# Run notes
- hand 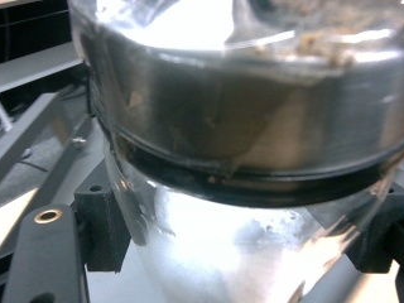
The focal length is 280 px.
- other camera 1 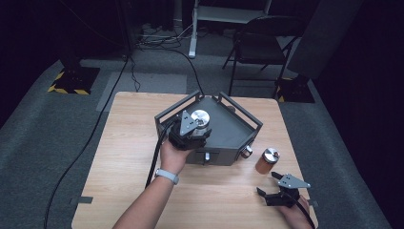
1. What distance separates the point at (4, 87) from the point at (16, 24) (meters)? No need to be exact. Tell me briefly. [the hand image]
Roughly 0.4m.
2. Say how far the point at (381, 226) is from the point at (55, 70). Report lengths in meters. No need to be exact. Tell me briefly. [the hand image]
Estimated: 1.8m.
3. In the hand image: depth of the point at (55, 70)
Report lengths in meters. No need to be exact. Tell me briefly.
Estimated at 1.6m.
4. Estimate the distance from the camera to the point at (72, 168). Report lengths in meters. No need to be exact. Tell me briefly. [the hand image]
Around 0.4m.
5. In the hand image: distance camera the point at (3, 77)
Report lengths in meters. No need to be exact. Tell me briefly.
About 1.5m.
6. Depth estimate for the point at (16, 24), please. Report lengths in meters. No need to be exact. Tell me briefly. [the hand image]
Depth: 1.6m.
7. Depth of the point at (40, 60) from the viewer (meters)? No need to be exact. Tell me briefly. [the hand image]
I'd say 1.6m.
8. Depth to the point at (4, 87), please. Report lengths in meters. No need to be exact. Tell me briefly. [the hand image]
1.4m, roughly.
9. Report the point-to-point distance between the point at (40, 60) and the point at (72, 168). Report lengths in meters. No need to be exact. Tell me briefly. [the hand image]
Roughly 1.6m.
